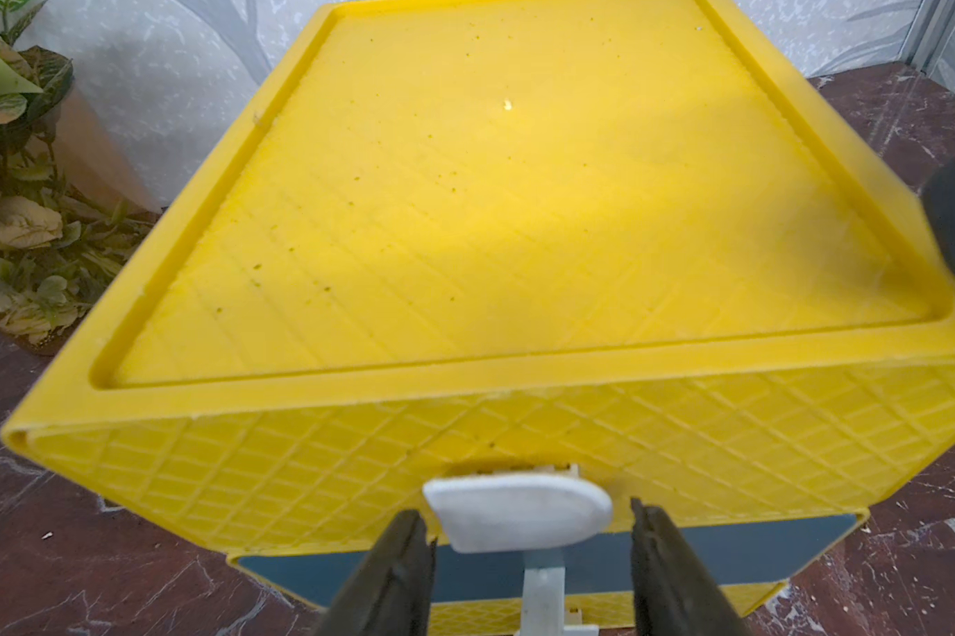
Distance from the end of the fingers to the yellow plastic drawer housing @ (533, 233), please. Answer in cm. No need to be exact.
The yellow plastic drawer housing @ (533, 233) is 6cm away.

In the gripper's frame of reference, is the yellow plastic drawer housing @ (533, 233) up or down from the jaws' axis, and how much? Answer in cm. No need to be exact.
The up/down offset of the yellow plastic drawer housing @ (533, 233) from the tool axis, in the gripper frame, is 4cm up.

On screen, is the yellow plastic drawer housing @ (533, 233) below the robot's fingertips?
No.

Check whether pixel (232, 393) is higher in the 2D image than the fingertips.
Yes.

